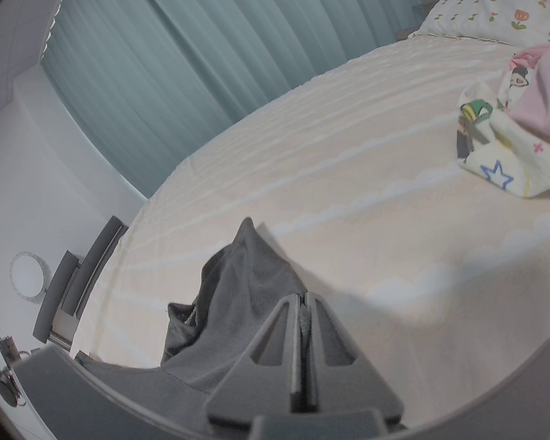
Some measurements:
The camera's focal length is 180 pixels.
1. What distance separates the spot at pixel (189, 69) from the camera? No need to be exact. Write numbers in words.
Ninety-six centimetres
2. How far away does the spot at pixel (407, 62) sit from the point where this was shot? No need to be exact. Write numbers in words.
Twenty-seven centimetres
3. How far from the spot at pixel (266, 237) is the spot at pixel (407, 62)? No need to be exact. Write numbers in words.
Fifty-three centimetres
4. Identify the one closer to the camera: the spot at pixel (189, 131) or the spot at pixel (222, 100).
The spot at pixel (222, 100)
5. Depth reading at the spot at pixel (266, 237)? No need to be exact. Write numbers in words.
Eighteen centimetres
